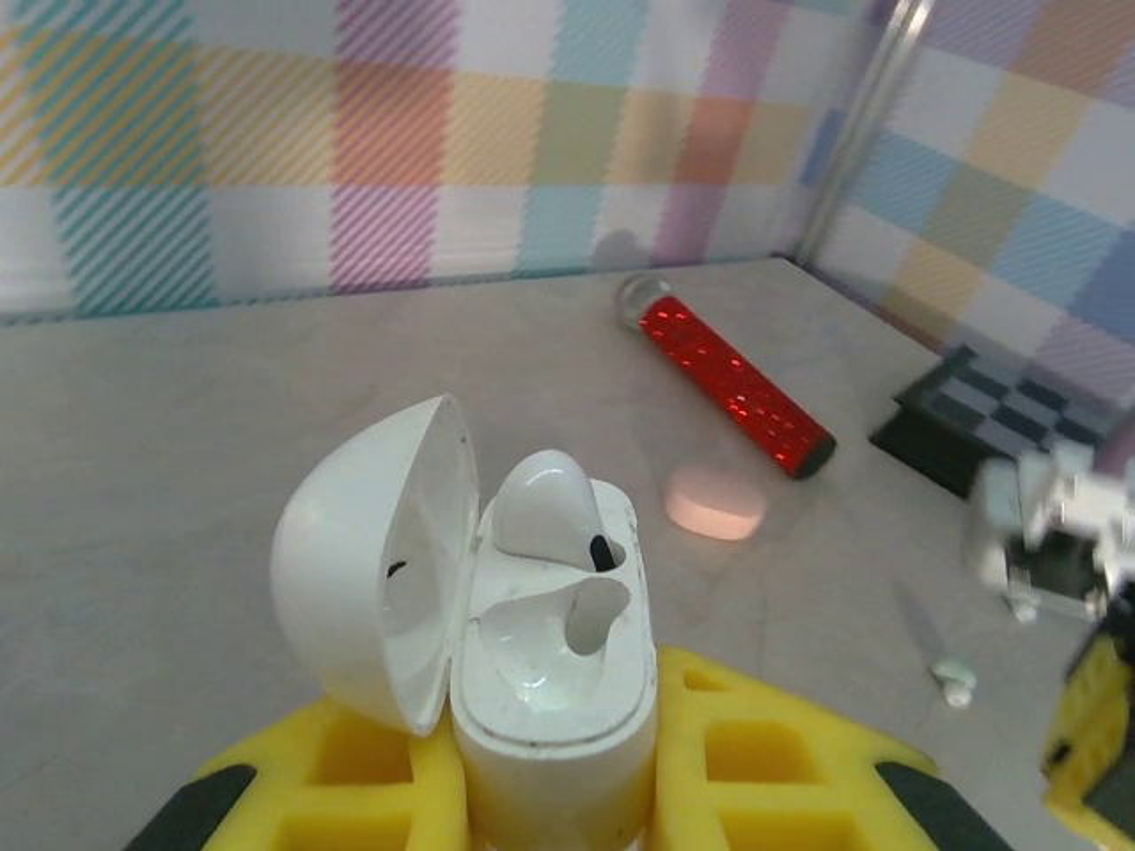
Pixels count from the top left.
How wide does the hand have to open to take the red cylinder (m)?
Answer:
0.040 meters
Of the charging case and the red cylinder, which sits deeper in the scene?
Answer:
the red cylinder
